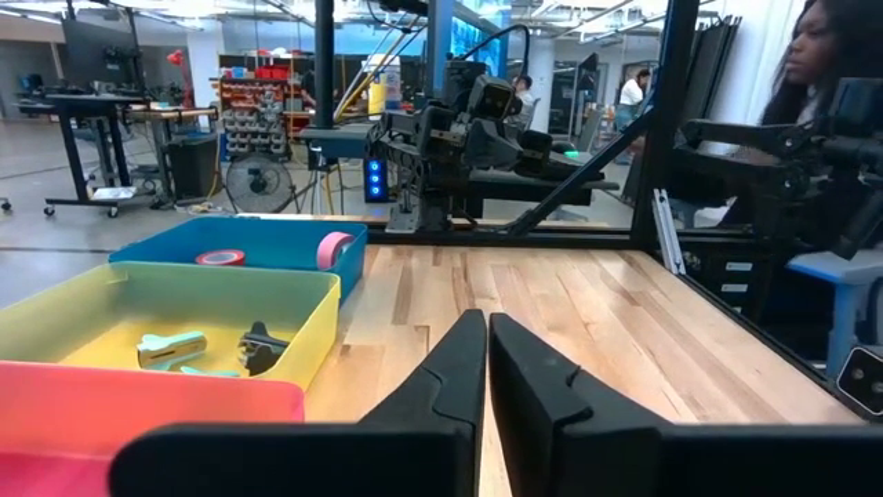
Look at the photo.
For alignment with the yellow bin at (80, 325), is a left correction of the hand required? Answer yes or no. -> Yes.
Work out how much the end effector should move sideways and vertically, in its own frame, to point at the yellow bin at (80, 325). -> 310 millimeters to the left, 124 millimeters down.
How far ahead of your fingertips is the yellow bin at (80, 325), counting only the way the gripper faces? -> 223 millimeters.
